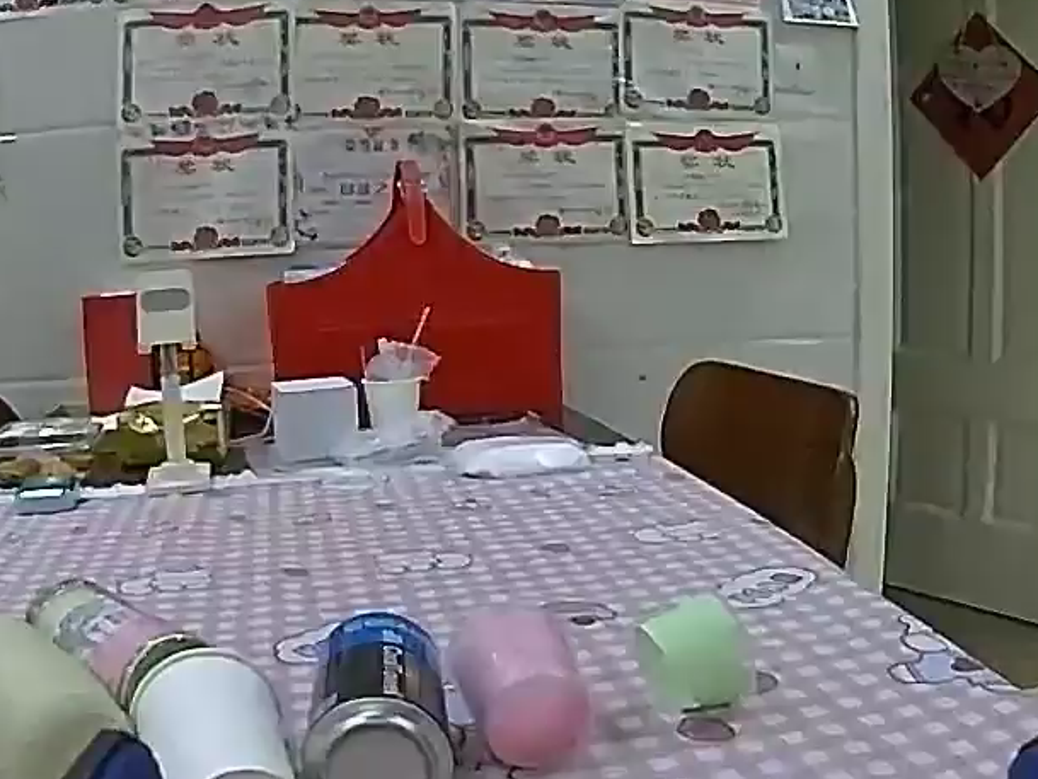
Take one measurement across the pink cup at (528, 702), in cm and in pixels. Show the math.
True size ≈ 8.5 cm
Edges: (492, 611), (554, 766)
Size in pixels = sqrt((554 - 492)^2 + (766 - 611)^2) = 167 px
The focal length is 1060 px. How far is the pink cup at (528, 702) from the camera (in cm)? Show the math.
Distance = focal length * true size / size in pixels = 1060 * 8.5 / 167 = 54.0 cm
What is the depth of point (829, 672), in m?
0.596
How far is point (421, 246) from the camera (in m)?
1.416
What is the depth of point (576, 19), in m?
1.631
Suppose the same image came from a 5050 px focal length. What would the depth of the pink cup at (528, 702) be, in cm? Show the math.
Distance = focal length * true size / size in pixels = 5050 * 8.5 / 167 = 257.0 cm
